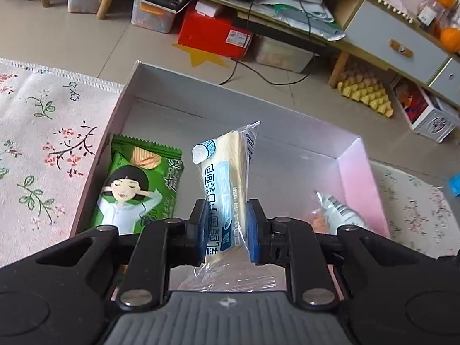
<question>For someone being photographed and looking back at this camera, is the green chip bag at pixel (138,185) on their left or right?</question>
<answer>right</answer>
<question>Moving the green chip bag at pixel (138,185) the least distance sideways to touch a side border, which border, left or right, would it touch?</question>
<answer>left</answer>
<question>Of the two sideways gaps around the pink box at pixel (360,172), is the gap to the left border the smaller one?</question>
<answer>no</answer>
